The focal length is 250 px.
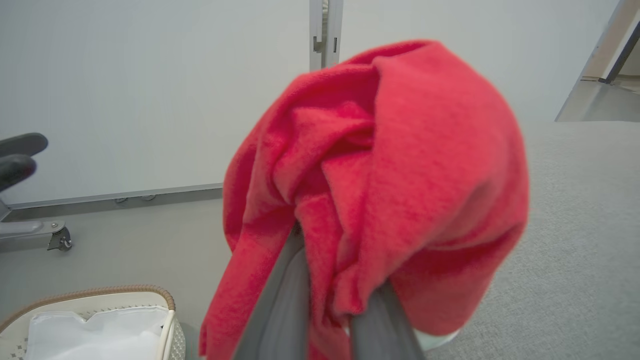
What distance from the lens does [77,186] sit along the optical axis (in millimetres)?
703

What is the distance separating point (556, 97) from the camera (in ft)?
2.952

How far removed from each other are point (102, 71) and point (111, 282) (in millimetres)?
513

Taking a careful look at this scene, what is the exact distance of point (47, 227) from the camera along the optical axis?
0.629 m

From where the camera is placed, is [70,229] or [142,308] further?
[70,229]

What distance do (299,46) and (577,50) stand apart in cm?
96.0

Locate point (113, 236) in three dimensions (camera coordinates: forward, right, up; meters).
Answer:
(0.709, -0.612, -0.171)

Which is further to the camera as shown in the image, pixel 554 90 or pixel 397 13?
pixel 554 90

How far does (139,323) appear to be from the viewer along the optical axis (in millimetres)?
450

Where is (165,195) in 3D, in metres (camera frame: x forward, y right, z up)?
(0.866, -0.551, -0.060)

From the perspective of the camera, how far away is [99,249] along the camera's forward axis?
66.6cm

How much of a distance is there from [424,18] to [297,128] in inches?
30.12

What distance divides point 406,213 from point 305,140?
0.036 meters

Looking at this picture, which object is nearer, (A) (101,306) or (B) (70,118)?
(A) (101,306)

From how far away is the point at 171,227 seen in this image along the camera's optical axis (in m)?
0.745

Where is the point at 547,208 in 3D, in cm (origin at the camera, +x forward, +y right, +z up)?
(31.1, 29.7, -3.9)

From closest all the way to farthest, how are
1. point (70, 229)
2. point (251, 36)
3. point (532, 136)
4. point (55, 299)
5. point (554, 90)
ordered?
point (55, 299), point (532, 136), point (251, 36), point (70, 229), point (554, 90)

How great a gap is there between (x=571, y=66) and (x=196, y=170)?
1333 millimetres

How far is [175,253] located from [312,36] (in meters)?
0.689

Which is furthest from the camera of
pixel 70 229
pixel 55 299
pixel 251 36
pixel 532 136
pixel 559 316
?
pixel 70 229

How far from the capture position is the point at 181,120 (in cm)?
66.7

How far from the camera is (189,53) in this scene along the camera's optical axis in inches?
23.01

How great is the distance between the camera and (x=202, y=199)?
0.855 metres
